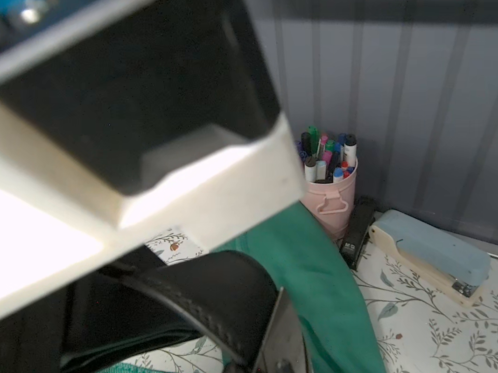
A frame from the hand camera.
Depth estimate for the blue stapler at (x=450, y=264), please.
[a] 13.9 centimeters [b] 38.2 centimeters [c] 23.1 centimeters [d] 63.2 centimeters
b
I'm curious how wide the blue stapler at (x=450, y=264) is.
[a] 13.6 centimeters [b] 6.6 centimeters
b
